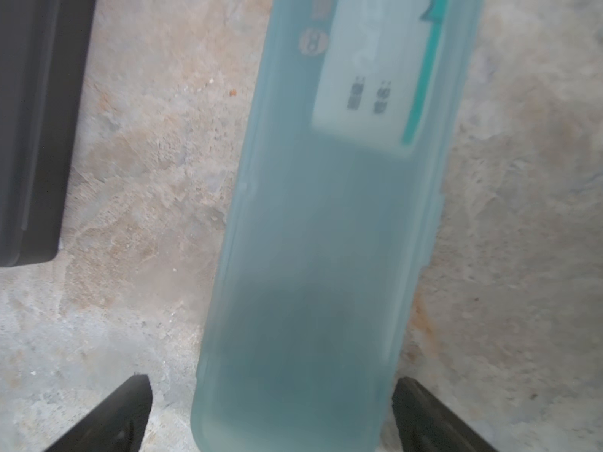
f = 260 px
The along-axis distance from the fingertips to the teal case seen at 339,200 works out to five centimetres.
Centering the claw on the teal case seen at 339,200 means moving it two centimetres to the right and five centimetres up.
